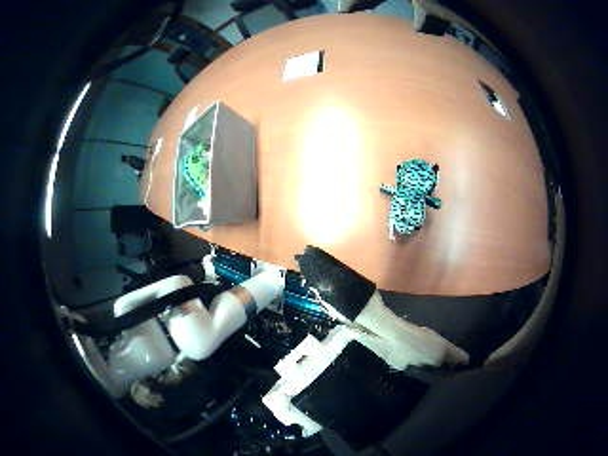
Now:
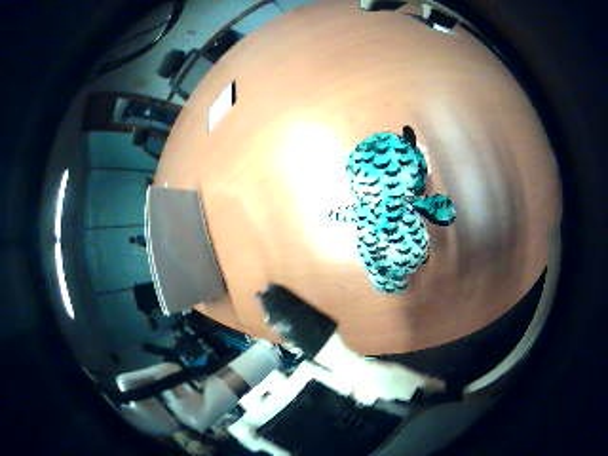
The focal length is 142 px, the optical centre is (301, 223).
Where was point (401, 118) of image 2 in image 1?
[434, 155]
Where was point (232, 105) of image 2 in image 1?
[317, 72]
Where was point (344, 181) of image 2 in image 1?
[395, 172]
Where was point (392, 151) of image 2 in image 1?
[427, 171]
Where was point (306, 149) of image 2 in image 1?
[376, 142]
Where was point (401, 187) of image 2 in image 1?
[424, 187]
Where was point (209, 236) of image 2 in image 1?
[257, 168]
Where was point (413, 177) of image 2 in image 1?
[429, 186]
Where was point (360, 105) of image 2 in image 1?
[416, 135]
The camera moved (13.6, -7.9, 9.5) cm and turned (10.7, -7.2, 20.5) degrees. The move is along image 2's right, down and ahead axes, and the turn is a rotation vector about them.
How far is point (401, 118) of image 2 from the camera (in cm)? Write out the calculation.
In image 1: (434, 155)
Lens distortion: too large to triangulate
Depth ≈ 13.7 cm
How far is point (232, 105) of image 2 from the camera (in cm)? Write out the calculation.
In image 1: (317, 72)
Lens distortion: too large to triangulate
Depth ≈ 31.9 cm
